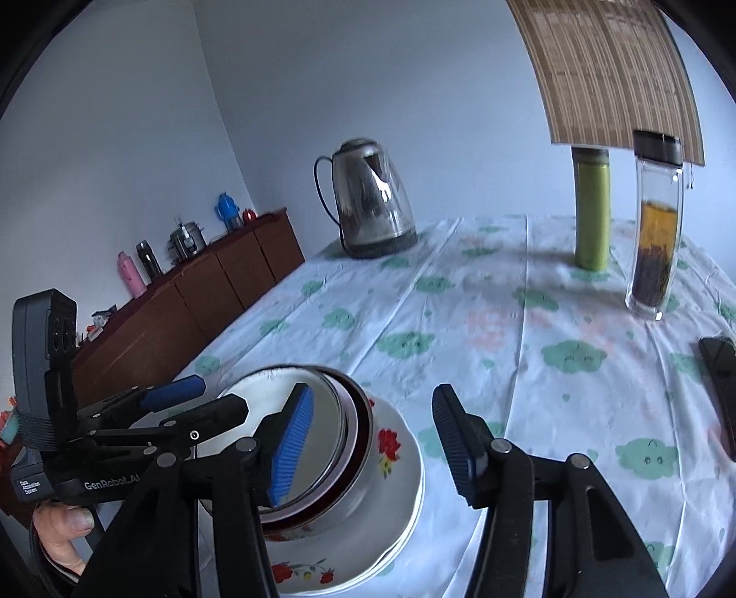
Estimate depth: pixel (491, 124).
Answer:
Approx. 122.1 centimetres.
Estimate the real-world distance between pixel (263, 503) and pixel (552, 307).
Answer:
Approx. 34.4 centimetres.
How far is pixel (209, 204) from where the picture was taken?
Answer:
Approx. 206.4 centimetres.
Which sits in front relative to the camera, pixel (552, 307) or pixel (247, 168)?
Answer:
Pixel (552, 307).
